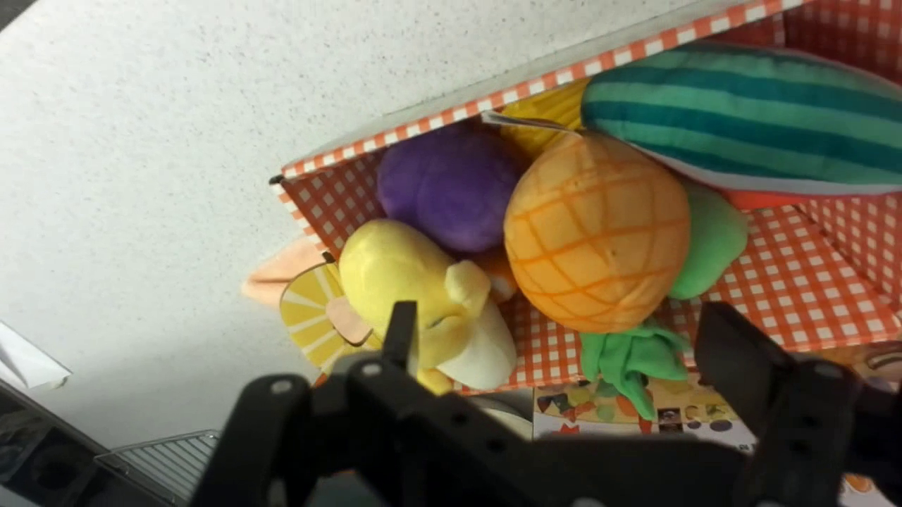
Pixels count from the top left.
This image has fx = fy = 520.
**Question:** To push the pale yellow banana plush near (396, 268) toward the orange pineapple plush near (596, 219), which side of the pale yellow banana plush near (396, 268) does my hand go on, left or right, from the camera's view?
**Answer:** left

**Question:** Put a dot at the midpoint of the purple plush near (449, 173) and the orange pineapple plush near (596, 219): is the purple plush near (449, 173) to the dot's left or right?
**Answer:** left

